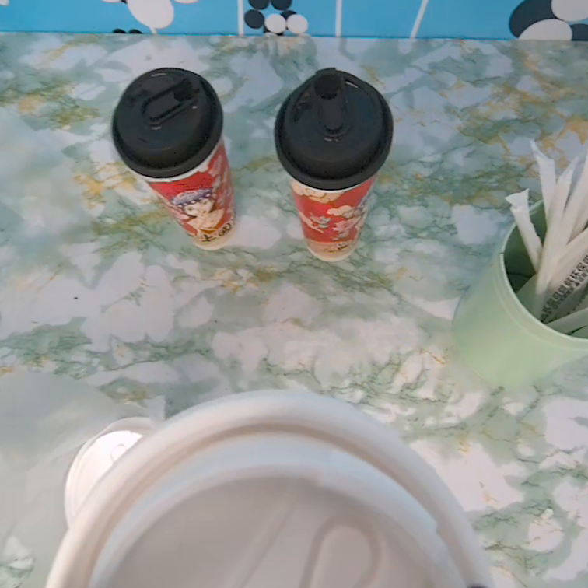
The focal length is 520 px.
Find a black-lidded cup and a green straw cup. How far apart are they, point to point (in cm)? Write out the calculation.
Black-lidded cup: pixel (169, 113), depth ≈ 39.6 cm
Green straw cup: pixel (506, 344), depth ≈ 40.6 cm
Gap across the image ≈ 30.7 cm
Depth gap = 40.6 − 39.6 = 1.0 cm
Distance = √(gap across the image² + depth gap²) = √(30.7² + 1.0²) = 30.7 cm
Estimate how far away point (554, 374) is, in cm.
48.9
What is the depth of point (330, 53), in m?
0.61
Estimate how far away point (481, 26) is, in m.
0.58
